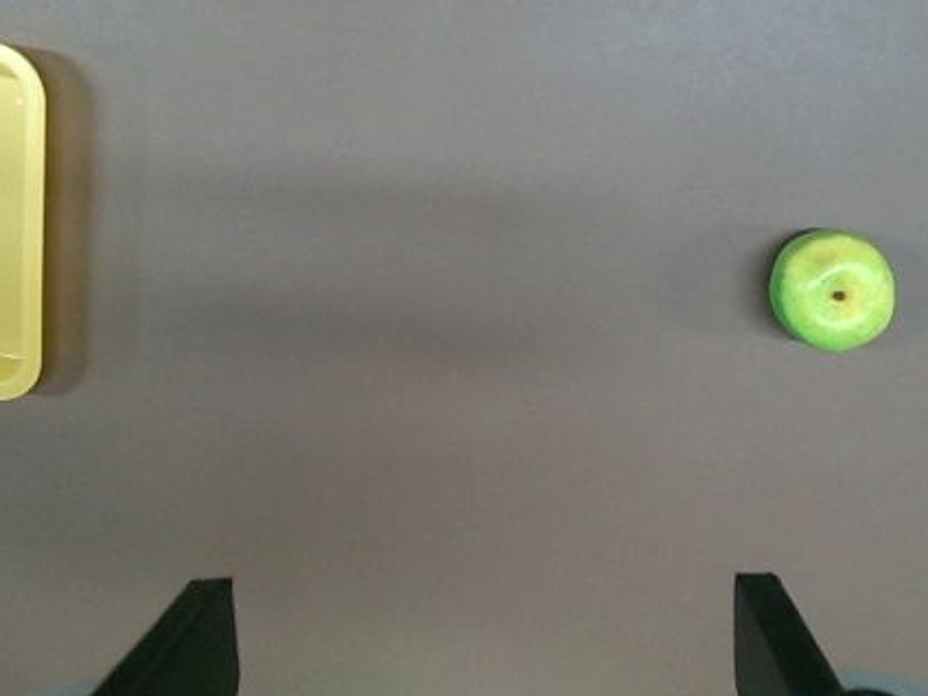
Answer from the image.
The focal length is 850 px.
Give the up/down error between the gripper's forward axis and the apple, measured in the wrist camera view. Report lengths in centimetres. 1.7 centimetres up
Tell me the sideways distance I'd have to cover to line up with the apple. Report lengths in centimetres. 20.1 centimetres to the right
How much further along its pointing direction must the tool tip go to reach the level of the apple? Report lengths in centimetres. 38.5 centimetres
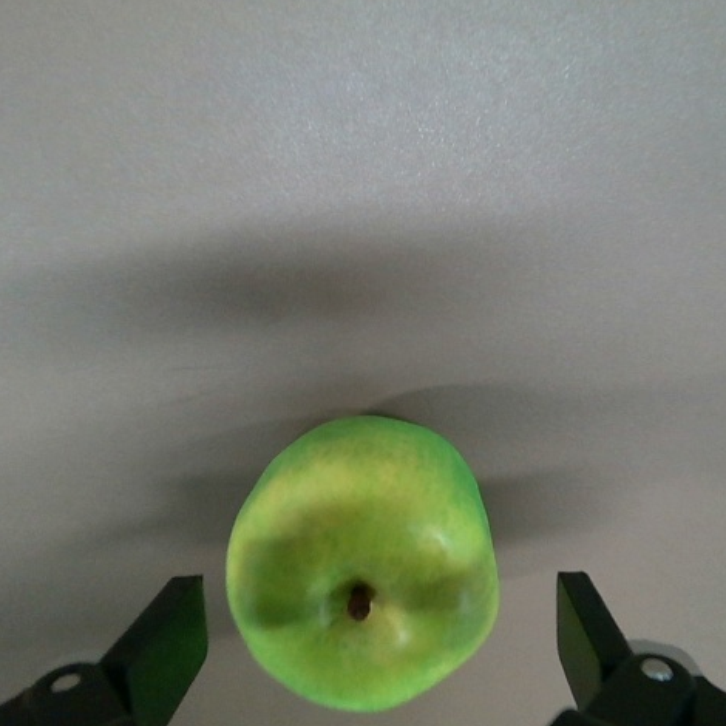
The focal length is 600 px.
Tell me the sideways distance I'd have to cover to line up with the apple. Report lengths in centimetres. 0.5 centimetres to the left
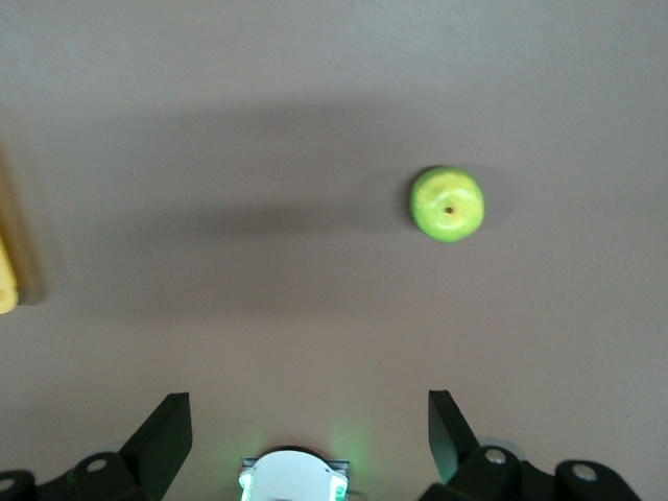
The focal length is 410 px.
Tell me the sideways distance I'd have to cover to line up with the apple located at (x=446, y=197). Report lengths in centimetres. 12.9 centimetres to the right
